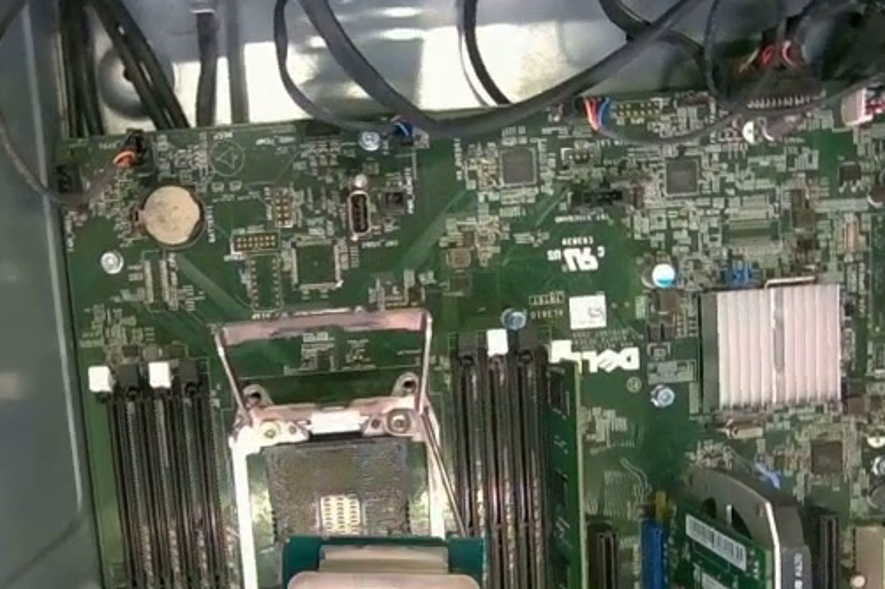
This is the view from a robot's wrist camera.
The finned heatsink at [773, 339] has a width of 48 mm.
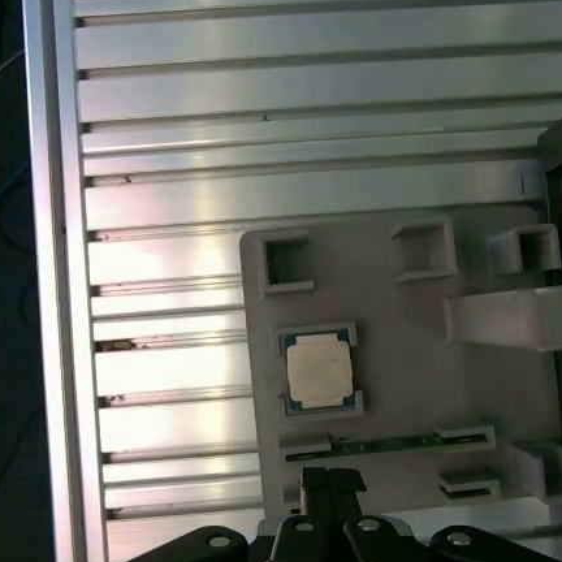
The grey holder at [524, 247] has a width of 43 mm.
